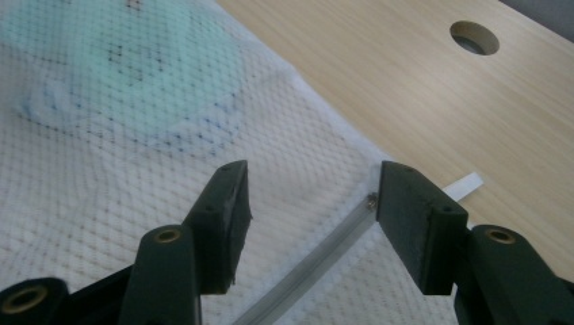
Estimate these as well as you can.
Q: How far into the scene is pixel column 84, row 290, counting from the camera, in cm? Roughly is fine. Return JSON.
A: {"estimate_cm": 6}
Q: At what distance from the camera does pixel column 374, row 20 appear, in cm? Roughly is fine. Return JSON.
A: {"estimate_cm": 29}
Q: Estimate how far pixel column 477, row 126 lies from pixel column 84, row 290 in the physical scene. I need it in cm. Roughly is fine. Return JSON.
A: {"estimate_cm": 27}
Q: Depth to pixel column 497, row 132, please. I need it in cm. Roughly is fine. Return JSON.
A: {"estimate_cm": 24}
